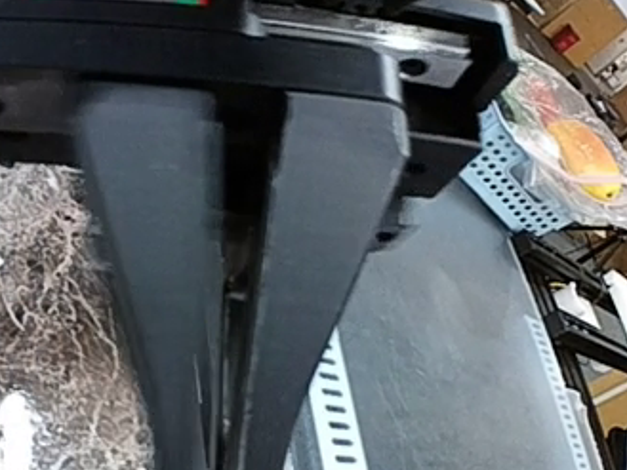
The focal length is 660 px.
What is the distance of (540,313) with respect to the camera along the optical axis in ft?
2.42

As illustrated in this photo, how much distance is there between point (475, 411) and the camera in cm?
50.4

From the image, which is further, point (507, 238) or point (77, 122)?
point (507, 238)

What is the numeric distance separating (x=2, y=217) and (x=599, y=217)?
66.6 centimetres

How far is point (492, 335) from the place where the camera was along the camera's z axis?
599mm

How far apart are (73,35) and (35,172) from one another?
0.26m

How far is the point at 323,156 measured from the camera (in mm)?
94

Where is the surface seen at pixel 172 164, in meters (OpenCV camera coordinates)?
(-0.019, -0.010, 0.089)

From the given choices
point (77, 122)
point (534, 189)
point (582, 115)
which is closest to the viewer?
point (77, 122)

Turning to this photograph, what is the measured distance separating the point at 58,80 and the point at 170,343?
0.04 meters

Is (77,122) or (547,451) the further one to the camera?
(547,451)

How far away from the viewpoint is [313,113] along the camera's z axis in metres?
0.09

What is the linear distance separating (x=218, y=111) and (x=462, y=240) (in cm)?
59.8

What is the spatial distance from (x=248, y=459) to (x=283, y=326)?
0.067ft

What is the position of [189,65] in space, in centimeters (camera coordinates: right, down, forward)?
(-1.7, -2.5, 9.1)

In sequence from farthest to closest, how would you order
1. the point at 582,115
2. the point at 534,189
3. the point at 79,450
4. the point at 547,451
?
the point at 582,115, the point at 534,189, the point at 547,451, the point at 79,450

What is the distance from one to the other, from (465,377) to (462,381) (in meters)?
0.01

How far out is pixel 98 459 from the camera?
26.0 centimetres

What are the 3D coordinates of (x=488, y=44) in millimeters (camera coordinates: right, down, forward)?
(33, -35, 115)

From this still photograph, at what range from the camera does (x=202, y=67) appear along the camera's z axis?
0.301 ft

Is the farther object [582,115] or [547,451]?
[582,115]

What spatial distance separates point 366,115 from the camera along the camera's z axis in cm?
9.6

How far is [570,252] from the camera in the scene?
88.1 centimetres
